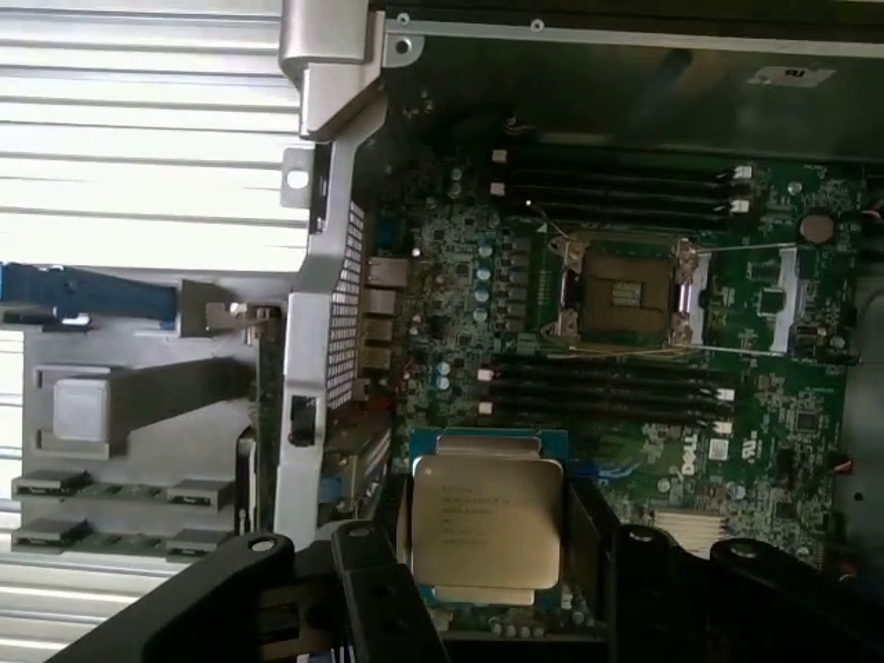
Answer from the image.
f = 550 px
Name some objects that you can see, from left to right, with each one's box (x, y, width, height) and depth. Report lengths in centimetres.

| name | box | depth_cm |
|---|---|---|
| green computer motherboard | [376, 149, 490, 417] | 34.3 |
| metal CPU socket | [412, 454, 152, 136] | 13.4 |
| black RAM slot | [481, 406, 94, 25] | 35.6 |
| black RAM slot | [489, 383, 243, 37] | 34.4 |
| black RAM slot | [489, 376, 242, 31] | 34.7 |
| black RAM slot | [492, 398, 221, 30] | 35.0 |
| black RAM slot | [493, 354, 243, 34] | 34.8 |
| black RAM slot | [496, 367, 222, 28] | 34.7 |
| black RAM slot | [500, 167, 250, 32] | 34.5 |
| black RAM slot | [501, 199, 227, 32] | 34.9 |
| black RAM slot | [504, 145, 229, 40] | 34.5 |
| black RAM slot | [506, 184, 225, 33] | 34.5 |
| metal CPU socket | [580, 247, 94, 96] | 34.9 |

